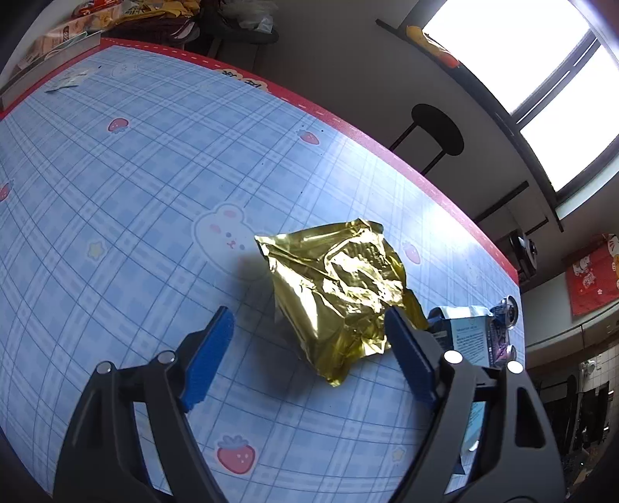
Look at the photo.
I want to know how far the point at column 220, row 216 is from the camera. (Unit: mm)
173 millimetres.
How far away from the viewer does the point at column 441, row 129 sit? (Unit: mm)
708 millimetres.
Distance of the point at column 285, row 70 relative to the point at column 433, row 301? (Unit: mm)
1072 millimetres.
From this vantage point, how far off is the point at column 409, row 207? (Unit: mm)
291 millimetres.
For the log: distance between the point at column 269, row 334 and the point at column 409, row 207? (Unit: mm)
239 millimetres.
i need the depth for the point at column 433, row 301
(Unit: mm)
232 millimetres.
